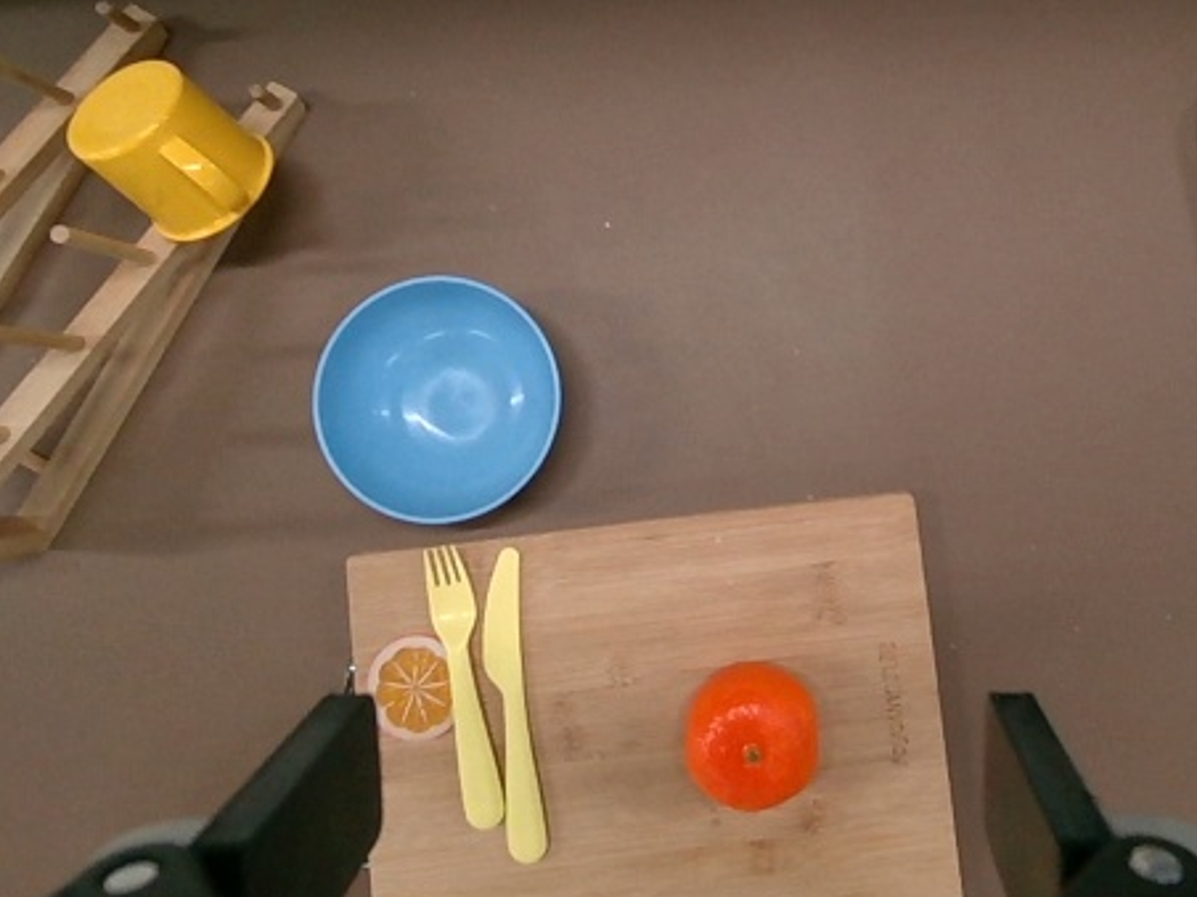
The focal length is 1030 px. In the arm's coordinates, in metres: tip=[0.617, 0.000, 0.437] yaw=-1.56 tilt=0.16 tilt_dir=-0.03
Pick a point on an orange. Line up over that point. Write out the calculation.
Orange: pixel (750, 734)
Going straight down, the gripper lands at: (731, 485)
Error right in the picture ≈ 0.008 m
Error up in the picture ≈ -0.122 m
Picture right, in the arm's axes = (cos(yaw), sin(yaw)) = (cos(-1.56), sin(-1.56)) = (0.011, -1.000)
Picture up, in the arm's axes = (-sin(yaw), cos(yaw)) = (1.000, 0.011)
Move = error right × picture right + error up × picture up = 0.008 × (0.011, -1.000) + (-0.122) × (1.000, 0.011) = (-0.122, -0.009) m
Target = tip + move = (0.617, 0.000) + (-0.122, -0.009) = (0.495, -0.009) m
Distance to move = √((-0.122)² + (-0.009)²) = 0.122 m
Already lined up (within 0.02 m)? 0.122 ≥ 0.02, so no
